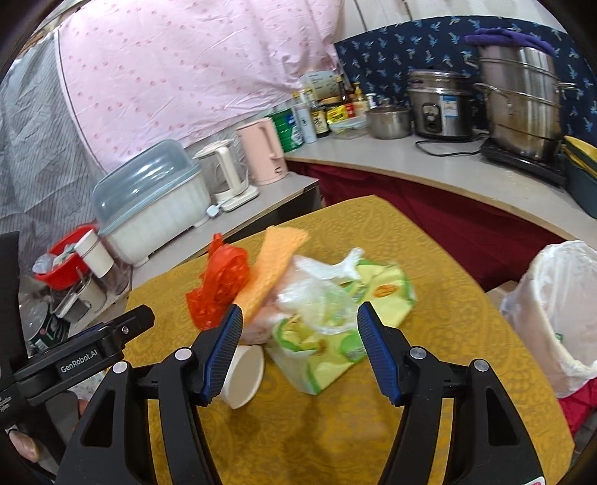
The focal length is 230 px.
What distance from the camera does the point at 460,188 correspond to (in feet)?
1.28

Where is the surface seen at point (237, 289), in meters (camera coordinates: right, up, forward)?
(-0.072, -0.045, 0.256)

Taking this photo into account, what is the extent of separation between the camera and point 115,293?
0.55m

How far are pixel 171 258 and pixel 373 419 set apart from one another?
0.64m

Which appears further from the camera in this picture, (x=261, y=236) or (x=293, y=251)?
(x=261, y=236)

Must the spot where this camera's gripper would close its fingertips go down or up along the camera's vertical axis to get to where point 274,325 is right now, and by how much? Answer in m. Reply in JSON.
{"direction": "down", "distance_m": 0.043}

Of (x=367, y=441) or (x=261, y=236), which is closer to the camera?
(x=367, y=441)

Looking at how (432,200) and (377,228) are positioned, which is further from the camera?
(432,200)

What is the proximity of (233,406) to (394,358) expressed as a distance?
21.3 centimetres

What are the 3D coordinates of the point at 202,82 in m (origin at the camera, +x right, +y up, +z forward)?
(-0.380, 0.656, 0.667)

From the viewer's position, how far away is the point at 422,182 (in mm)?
468

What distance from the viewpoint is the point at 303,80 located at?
952 millimetres

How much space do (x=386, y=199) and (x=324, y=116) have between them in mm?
545

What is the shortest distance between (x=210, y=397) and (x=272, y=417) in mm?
200

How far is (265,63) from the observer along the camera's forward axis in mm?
775

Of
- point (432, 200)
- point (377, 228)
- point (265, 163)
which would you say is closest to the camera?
point (377, 228)

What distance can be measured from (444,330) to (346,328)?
14.3cm

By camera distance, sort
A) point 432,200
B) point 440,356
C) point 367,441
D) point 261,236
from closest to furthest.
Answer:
point 367,441 → point 440,356 → point 261,236 → point 432,200

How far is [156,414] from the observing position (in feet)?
0.74

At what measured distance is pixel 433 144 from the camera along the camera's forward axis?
615 millimetres

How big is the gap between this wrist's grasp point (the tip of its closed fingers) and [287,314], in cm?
9.6

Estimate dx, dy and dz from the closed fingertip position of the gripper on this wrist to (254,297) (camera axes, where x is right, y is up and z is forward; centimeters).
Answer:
(-4.6, -0.9, 9.1)

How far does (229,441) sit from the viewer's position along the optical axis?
0.19m

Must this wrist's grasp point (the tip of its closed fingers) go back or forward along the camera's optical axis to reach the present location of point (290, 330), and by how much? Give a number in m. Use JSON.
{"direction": "forward", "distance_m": 0.079}

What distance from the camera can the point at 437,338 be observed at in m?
0.22

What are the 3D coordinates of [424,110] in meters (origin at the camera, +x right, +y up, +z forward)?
(0.414, 0.467, 0.582)

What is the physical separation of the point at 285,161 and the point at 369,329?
908 mm
